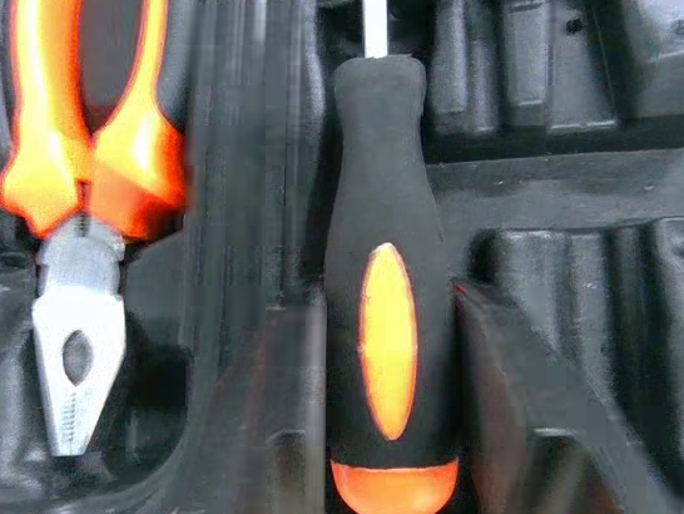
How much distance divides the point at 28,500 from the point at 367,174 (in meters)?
0.083

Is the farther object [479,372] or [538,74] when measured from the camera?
[538,74]

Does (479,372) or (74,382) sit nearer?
(479,372)

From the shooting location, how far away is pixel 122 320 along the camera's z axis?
0.095 metres

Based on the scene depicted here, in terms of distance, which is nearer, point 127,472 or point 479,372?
point 479,372

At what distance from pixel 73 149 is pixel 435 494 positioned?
94 mm

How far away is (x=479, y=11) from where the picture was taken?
0.102 m

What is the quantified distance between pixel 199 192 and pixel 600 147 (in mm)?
80

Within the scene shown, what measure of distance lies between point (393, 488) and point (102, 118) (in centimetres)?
9.5

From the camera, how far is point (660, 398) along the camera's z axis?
81mm

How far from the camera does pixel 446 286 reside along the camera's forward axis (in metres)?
0.081

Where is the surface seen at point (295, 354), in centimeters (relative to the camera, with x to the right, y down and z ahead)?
(-0.7, 1.4, 7.0)

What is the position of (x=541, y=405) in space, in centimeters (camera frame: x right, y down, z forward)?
(2.4, 1.8, 5.9)

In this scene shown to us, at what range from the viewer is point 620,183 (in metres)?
0.098

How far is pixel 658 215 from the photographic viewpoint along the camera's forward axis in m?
0.095

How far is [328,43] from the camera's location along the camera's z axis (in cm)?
10.7

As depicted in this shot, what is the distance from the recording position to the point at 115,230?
9.9 cm

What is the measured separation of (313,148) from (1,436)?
0.079m

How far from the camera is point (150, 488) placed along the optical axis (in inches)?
3.47

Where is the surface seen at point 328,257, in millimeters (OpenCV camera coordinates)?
(-2, 0, 85)
